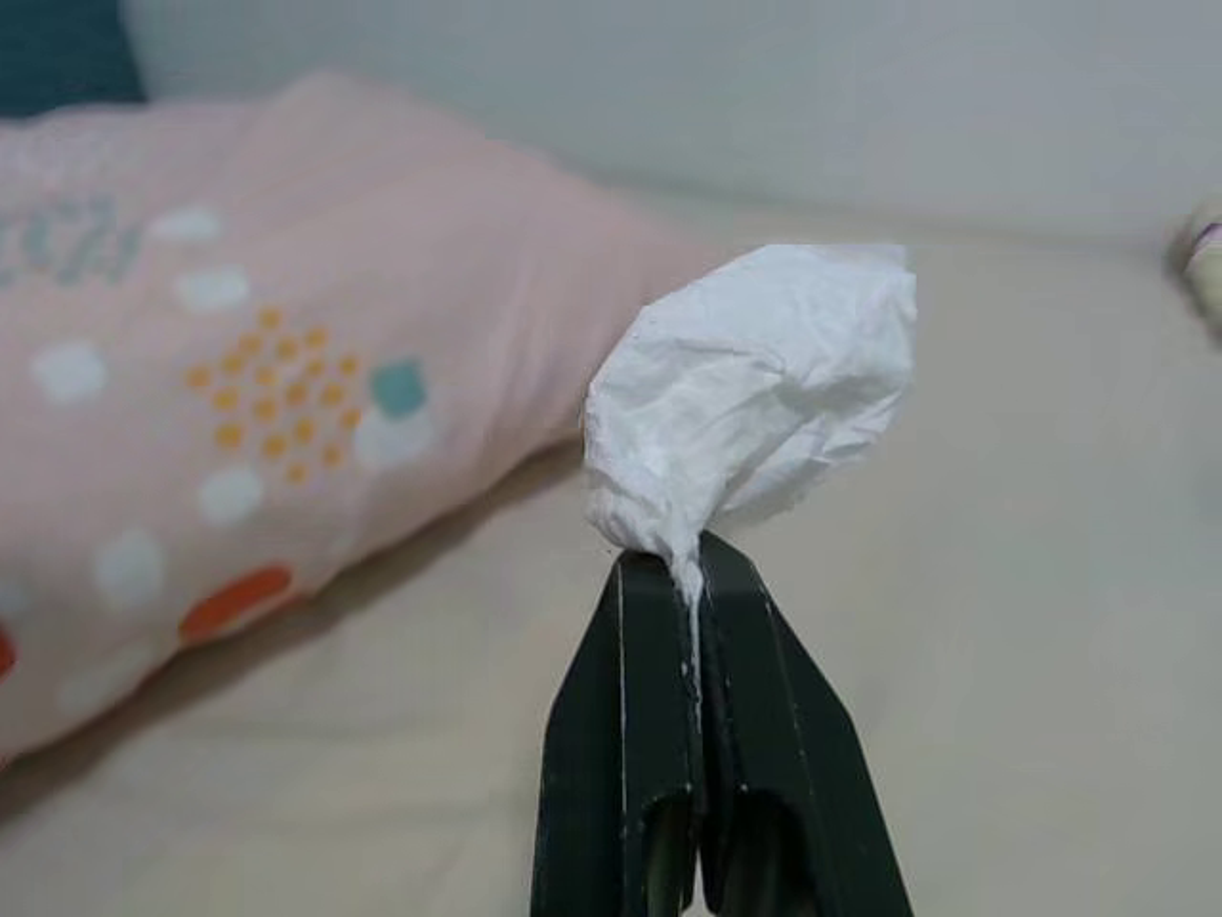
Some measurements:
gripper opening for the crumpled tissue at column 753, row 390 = 4 centimetres.
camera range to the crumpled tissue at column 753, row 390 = 11 centimetres.
